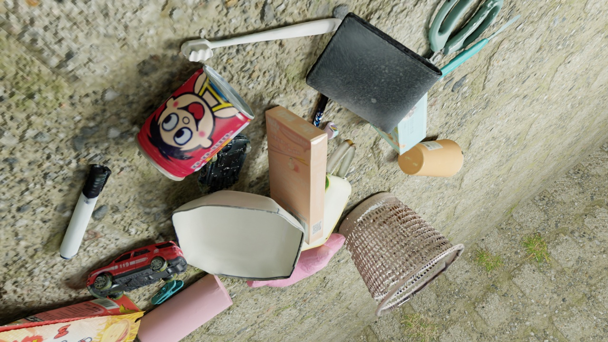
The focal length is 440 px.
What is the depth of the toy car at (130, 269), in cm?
55.5
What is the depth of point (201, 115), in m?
0.371
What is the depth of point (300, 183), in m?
0.514
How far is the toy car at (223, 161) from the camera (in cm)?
50.0
